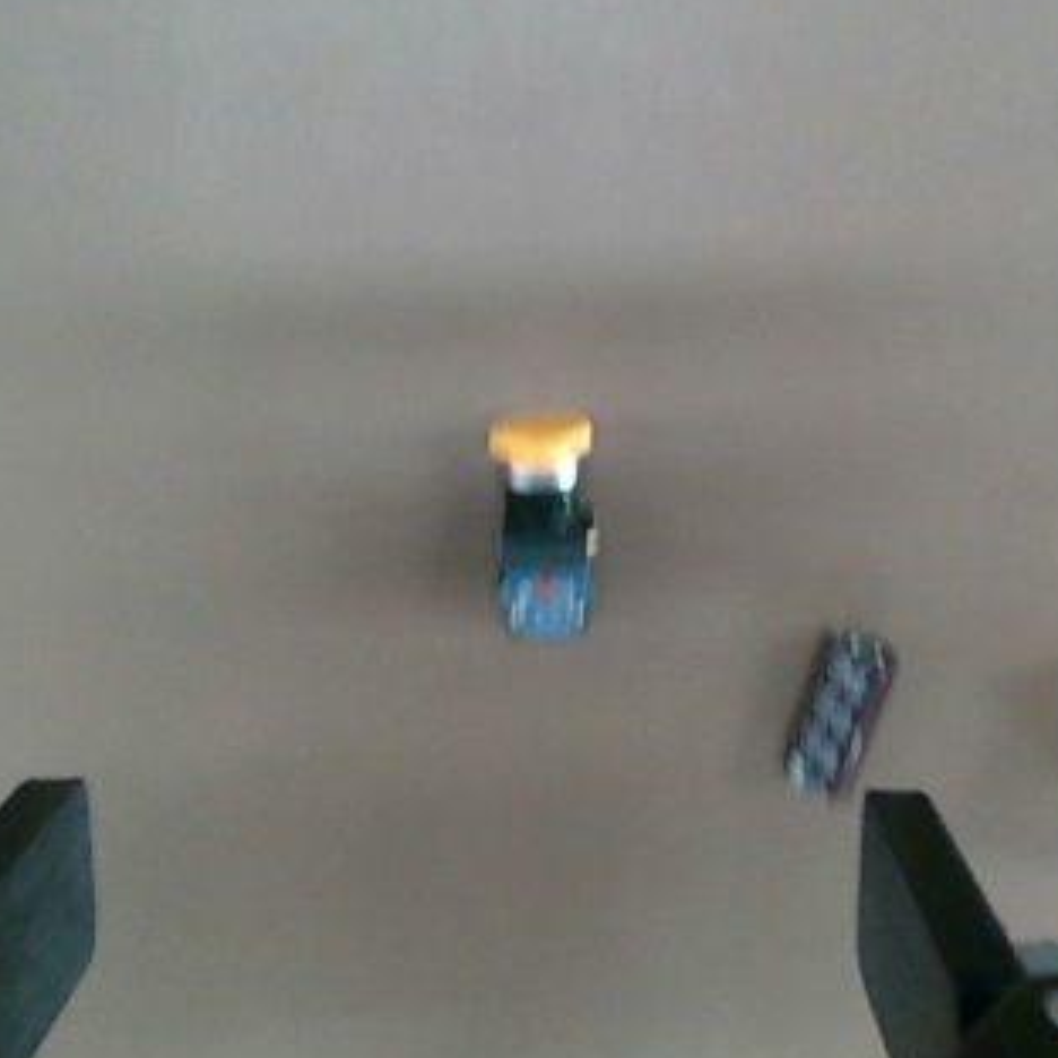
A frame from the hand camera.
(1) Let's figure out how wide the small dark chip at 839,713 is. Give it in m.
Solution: about 0.032 metres
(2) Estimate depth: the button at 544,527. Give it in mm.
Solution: about 497 millimetres
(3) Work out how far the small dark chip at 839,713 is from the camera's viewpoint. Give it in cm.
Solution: about 51.9 centimetres
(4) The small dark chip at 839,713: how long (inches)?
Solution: about 2.7 inches
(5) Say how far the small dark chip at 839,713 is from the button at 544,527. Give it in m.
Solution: about 0.141 metres
